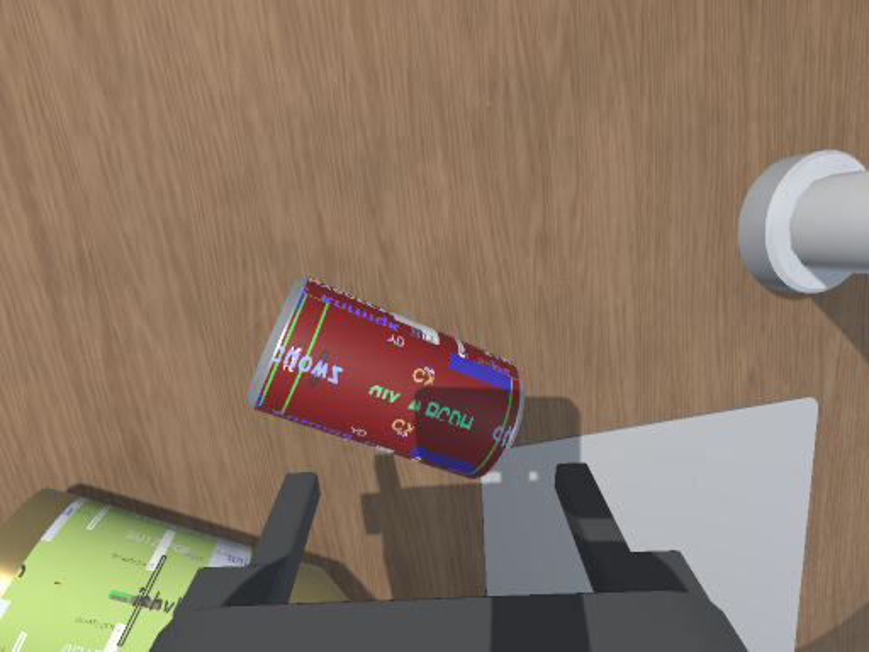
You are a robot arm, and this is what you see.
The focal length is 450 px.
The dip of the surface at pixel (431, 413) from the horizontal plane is 1°.
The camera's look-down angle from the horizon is 74°.
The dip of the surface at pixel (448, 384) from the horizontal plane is 27°.
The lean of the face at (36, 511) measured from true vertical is 10°.
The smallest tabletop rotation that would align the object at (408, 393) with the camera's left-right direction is 24°.
